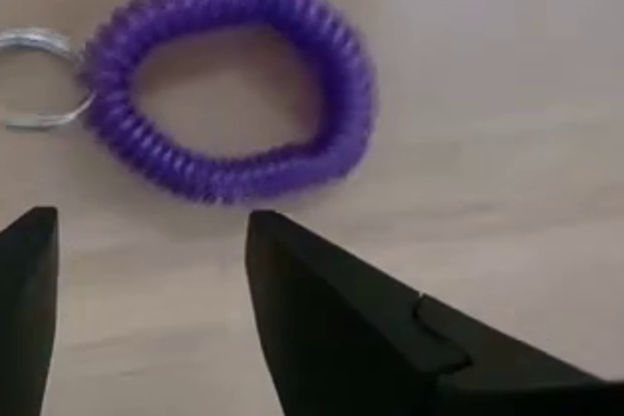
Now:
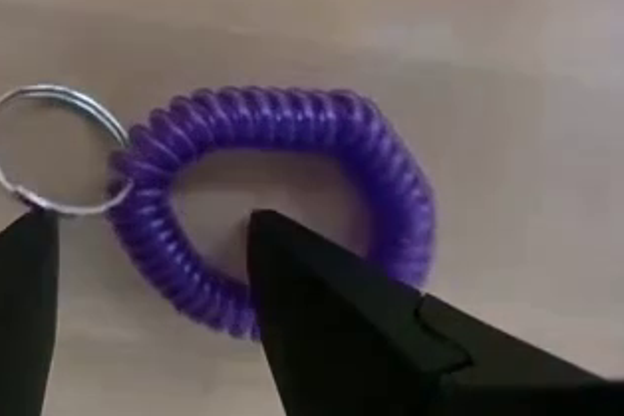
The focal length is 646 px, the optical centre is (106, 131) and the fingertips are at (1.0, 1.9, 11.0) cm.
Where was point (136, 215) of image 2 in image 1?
[108, 118]
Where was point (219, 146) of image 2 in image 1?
[159, 40]
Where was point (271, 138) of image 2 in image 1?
[200, 22]
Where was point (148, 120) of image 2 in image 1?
[95, 35]
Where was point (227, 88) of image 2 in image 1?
out of view
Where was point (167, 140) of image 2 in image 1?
[116, 48]
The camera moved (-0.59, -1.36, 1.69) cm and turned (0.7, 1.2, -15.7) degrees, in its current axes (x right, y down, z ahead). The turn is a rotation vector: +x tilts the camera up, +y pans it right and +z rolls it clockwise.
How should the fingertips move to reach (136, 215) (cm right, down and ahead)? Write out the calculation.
In image 1: (108, 118)
Lens distortion: small
Corrected for the turn = (108, 118) rotated by (-0.7, -1.2, 15.7) degrees = (97, 125)
Disparity in y = 125 − 215 = -90 px
Pixels from centre = 125 − 131 = -6 px
Depth = (focal length × move down − pixels from centre × move ahead) ÷ disparity = (646 × (-1.36) − (-6) × 1.69) ÷ (-90) = (-878.56 − (-10.14)) ÷ (-90) = -868.42 ÷ (-90) = 9.6 cm
Right of the camera = (x − centre x) × depth ÷ focal length = (136 − 106) × 9.6 ÷ 646 = 0.4 cm
Down from the camera = (y − centre y) × depth ÷ focal length = (215 − 131) × 9.6 ÷ 646 = 1.2 cm
From the fingertips = (right, down, depth) − fingertips = (0.4, 1.2, 9.6) − (1.0, 1.9, 11.0) = (-0.6, -0.7, -1.4) cm
Would closing now pinch that exact spot? maybe
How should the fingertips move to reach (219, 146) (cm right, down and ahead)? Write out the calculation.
In image 1: (159, 40)
Lens distortion: small
Corrected for the turn = (159, 40) rotated by (-0.7, -1.2, 15.7) degrees = (167, 64)
Disparity in y = 64 − 146 = -82 px
Pixels from centre = 64 − 131 = -67 px
Depth = (focal length × move down − pixels from centre × move ahead) ÷ disparity = (646 × (-1.36) − (-67) × 1.69) ÷ (-82) = (-878.56 − (-113.23)) ÷ (-82) = -765.33 ÷ (-82) = 9.3 cm
Right of the camera = (x − centre x) × depth ÷ focal length = (219 − 106) × 9.3 ÷ 646 = 1.6 cm
Down from the camera = (y − centre y) × depth ÷ focal length = (146 − 131) × 9.3 ÷ 646 = 0.2 cm
From the fingertips = (right, down, depth) − fingertips = (1.6, 0.2, 9.3) − (1.0, 1.9, 11.0) = (0.6, -1.7, -1.7) cm
Would closing now pinch that exact spot? no
